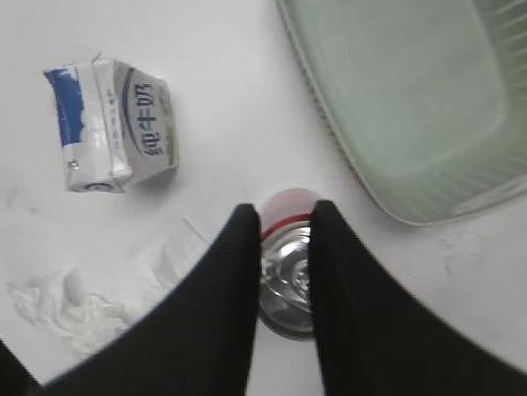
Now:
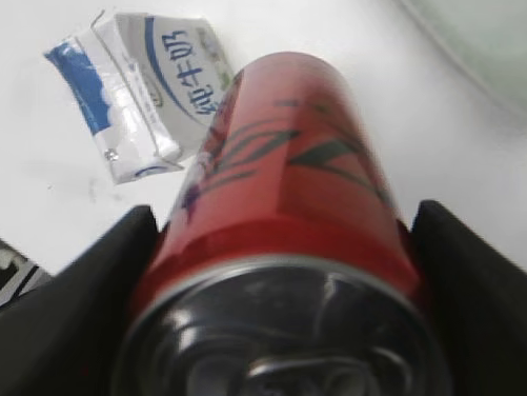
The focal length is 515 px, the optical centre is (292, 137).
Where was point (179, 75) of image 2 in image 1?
[139, 118]
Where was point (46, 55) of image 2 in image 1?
[45, 73]
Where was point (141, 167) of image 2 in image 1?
[93, 181]
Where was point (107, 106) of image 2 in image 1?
[82, 126]
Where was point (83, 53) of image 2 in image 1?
[77, 80]
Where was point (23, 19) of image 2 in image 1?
[2, 34]
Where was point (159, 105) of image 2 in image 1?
[123, 136]
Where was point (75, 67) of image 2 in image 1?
[66, 89]
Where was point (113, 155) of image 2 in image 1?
[74, 165]
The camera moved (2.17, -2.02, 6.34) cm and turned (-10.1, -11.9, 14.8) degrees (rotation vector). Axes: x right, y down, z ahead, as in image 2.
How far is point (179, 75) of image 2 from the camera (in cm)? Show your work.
In image 1: (139, 118)
Lens distortion: small
Without the rotation = (139, 118) rotated by (10.1, 11.9, -14.8) degrees = (236, 54)
Shift in x = 236 - 179 = 57 px
Pixels from centre = 236 - 292 = -56 px
Depth = (focal length * move right - pixels from centre * move ahead) / shift = (515 * 2.17 - (-56) * 6.34) / 57 = (1117.55 - (-355.04)) / 57 = 1472.59 / 57 = 25.8 cm
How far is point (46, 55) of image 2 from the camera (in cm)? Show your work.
In image 1: (45, 73)
Lens distortion: small
Without the rotation = (45, 73) rotated by (10.1, 11.9, -14.8) degrees = (142, 37)
Shift in x = 142 - 46 = 96 px
Pixels from centre = 142 - 292 = -150 px
Depth = (focal length * move right - pixels from centre * move ahead) / shift = (515 * 2.17 - (-150) * 6.34) / 96 = (1117.55 - (-951)) / 96 = 2068.55 / 96 = 21.5 cm
